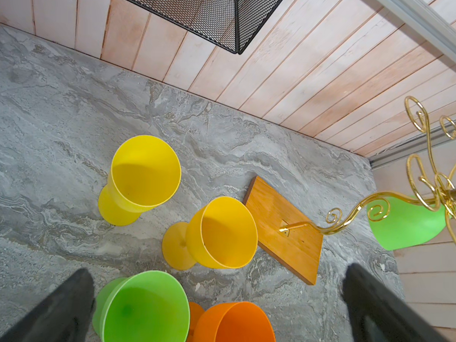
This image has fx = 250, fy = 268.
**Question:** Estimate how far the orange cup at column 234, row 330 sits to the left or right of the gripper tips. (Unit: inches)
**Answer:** right: 1.0 inches

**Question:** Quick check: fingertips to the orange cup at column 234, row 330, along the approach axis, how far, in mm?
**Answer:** 133 millimetres

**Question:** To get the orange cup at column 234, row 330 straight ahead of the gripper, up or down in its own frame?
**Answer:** down

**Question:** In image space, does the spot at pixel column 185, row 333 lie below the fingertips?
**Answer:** yes

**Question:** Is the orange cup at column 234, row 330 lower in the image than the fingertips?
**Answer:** yes

